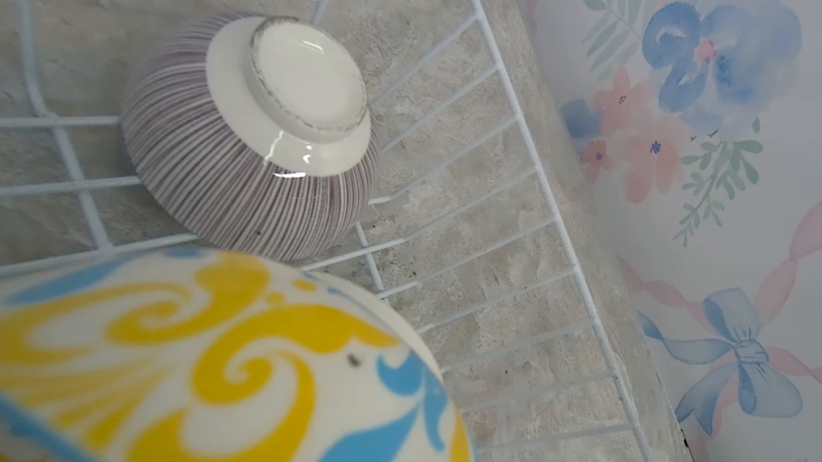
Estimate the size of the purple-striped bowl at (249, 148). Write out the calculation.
True size ≈ 9.4 cm
Edges: (196, 234), (318, 29)
Size in the image = √((318 - 196)² + (234 - 29)²) = 239 px
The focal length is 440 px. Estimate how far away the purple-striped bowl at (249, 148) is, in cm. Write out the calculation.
Distance from the camera = focal length × true size / size in the image = 440 × 9.4 / 239 = 17.3 cm
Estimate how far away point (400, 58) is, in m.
0.343
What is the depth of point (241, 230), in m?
0.179
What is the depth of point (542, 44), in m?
0.578
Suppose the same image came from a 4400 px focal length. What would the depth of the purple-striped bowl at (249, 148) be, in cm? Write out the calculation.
Distance from the camera = focal length × true size / size in the image = 4400 × 9.4 / 239 = 173.1 cm
